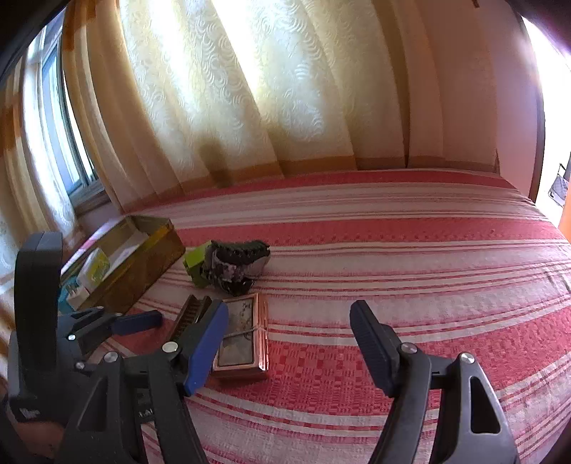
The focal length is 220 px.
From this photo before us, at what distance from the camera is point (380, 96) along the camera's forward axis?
0.298 m

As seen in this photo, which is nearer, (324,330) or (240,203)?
(324,330)

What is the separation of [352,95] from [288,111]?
0.123 meters

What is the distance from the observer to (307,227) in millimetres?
278

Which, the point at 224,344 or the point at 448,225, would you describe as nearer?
the point at 224,344

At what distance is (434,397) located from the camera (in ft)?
0.306

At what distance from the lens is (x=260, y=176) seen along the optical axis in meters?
0.446

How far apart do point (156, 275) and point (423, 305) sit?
11.92 inches

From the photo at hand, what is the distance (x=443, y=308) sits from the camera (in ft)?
0.472

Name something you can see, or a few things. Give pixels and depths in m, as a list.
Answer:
- comb (189,314): 0.182 m
- copper-framed box (243,336): 0.150 m

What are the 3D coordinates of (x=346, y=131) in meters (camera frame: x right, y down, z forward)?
(0.106, -0.210, 0.355)

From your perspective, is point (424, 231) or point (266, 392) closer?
point (266, 392)

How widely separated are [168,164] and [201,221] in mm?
219

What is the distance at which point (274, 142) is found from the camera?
403 millimetres

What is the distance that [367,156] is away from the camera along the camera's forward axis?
1.276ft

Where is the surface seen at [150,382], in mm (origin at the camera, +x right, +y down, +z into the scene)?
(-46, 45, 51)

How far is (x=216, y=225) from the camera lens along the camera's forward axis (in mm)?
338

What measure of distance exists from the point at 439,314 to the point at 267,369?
0.141 metres
